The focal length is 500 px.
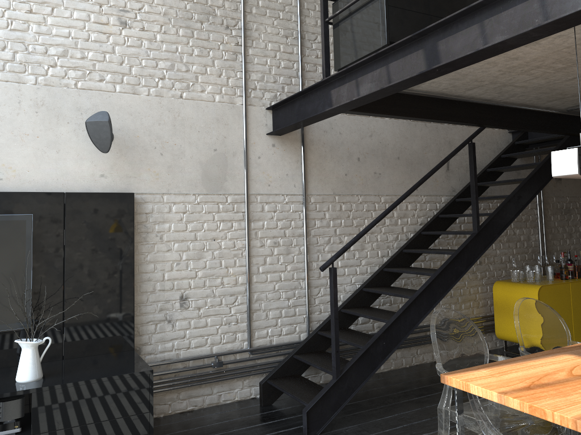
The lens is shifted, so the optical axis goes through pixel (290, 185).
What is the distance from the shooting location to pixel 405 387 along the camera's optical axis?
440 cm

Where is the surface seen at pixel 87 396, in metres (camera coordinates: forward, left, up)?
(2.99, 1.21, -1.26)

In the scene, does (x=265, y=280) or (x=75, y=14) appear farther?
(x=265, y=280)

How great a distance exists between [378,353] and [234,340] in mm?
1206

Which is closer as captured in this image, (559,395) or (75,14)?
(559,395)

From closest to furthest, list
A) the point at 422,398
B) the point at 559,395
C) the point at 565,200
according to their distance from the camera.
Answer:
the point at 559,395 → the point at 422,398 → the point at 565,200

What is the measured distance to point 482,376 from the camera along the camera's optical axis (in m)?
2.28

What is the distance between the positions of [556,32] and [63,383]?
3.19 metres

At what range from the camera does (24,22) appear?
11.9 feet

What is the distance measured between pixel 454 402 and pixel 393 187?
6.74 ft

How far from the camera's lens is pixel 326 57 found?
12.1ft

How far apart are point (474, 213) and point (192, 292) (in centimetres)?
248

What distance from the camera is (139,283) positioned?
12.7 ft

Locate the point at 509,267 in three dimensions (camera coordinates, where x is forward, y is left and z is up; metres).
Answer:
(5.83, -2.54, -0.96)

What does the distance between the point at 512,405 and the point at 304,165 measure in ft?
9.56

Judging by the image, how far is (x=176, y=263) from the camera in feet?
13.2

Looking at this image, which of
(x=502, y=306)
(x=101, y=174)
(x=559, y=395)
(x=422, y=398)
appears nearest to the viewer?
(x=559, y=395)

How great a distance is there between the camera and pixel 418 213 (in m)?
5.25

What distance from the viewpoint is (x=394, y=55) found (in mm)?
3046

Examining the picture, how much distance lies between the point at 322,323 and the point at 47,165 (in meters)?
2.56

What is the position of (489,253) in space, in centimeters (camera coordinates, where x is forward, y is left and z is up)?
(570, -226, -78)

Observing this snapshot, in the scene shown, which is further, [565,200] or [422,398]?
[565,200]

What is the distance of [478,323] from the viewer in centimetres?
548
